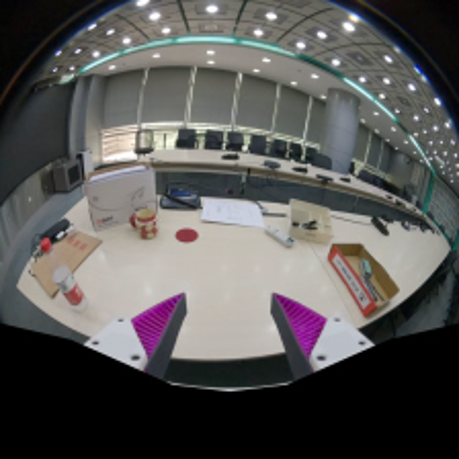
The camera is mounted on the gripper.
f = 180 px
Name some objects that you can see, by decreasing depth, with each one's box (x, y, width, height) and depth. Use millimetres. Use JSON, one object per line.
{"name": "black office chair", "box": [305, 148, 13, 16], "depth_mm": 5496}
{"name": "black office chair", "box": [289, 143, 14, 19], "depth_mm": 5380}
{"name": "black office chair", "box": [270, 139, 17, 19], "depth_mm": 4957}
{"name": "black office chair", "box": [248, 135, 18, 21], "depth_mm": 4779}
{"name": "black office chair", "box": [225, 131, 19, 21], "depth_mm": 4767}
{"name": "black office chair", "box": [133, 129, 21, 27], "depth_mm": 4122}
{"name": "black office chair", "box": [176, 129, 23, 21], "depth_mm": 4077}
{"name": "black office chair", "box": [205, 131, 18, 19], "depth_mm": 4036}
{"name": "black office chair", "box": [311, 154, 21, 16], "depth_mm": 3212}
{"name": "black office chair", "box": [359, 170, 14, 14], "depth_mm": 3100}
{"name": "white paper sheet", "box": [201, 199, 63, 28], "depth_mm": 876}
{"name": "beige plastic tray", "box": [289, 199, 45, 45], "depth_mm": 821}
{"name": "white remote control", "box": [264, 225, 31, 23], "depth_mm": 725}
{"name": "red round coaster", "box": [176, 230, 23, 12], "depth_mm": 684}
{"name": "white cardboard box", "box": [84, 164, 74, 68], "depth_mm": 602}
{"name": "red patterned mug", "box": [129, 209, 29, 31], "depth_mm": 592}
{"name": "red cardboard box", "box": [328, 244, 72, 74], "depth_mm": 569}

